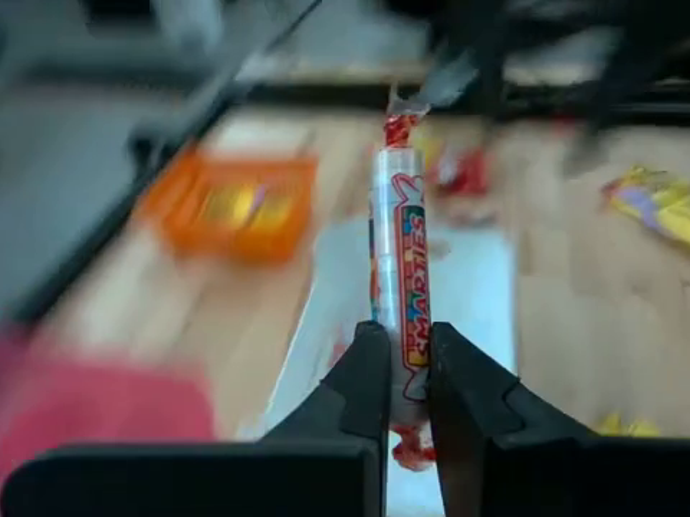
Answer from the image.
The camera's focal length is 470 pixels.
The nearer to the camera, of the spot at pixel (567, 375) and the thin red-and-white candy stick near (398, 273), is the thin red-and-white candy stick near (398, 273).
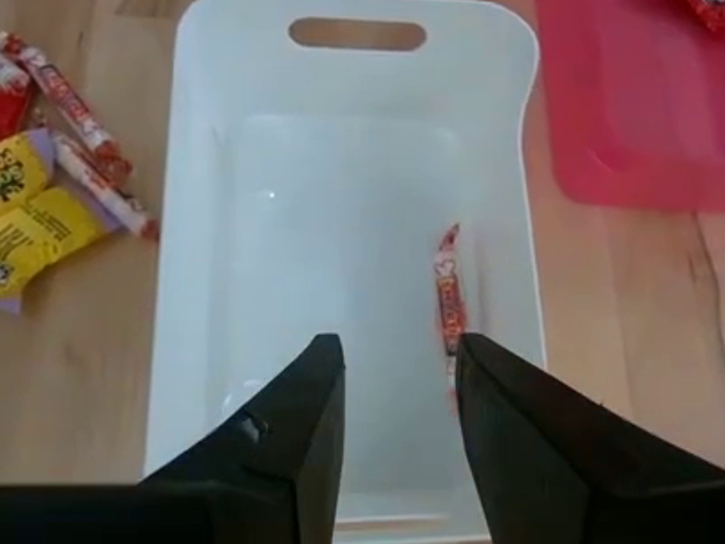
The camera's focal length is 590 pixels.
The nearer to the camera, of the white bin near (217, 215) and the spot at pixel (563, 456), is the spot at pixel (563, 456).
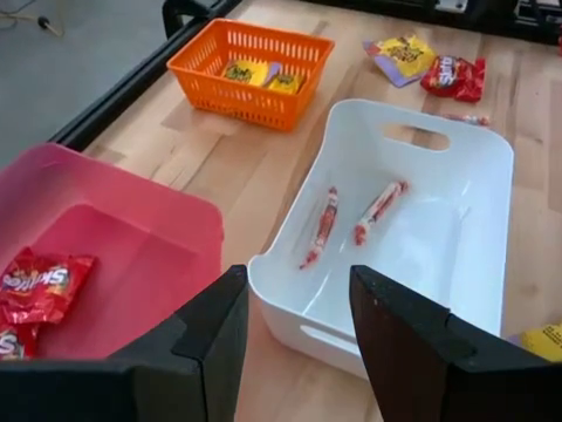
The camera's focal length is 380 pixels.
The nearer to the camera, of the pink-red bin near (64, 189) and the orange bin near (252, 70), is the pink-red bin.
